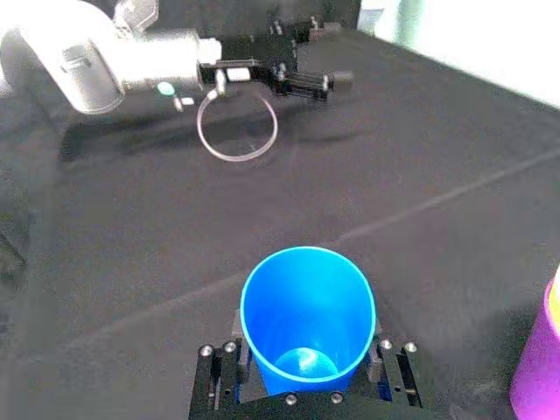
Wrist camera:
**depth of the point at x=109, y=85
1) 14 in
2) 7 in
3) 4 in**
1)

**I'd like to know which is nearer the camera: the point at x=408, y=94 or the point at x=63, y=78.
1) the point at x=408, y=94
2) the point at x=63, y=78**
2)

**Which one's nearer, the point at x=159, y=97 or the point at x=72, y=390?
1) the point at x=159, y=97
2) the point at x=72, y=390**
2)

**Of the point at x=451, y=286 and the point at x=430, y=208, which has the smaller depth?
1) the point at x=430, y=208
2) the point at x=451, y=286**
2)

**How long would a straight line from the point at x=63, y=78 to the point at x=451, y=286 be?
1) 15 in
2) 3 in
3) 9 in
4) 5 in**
1)

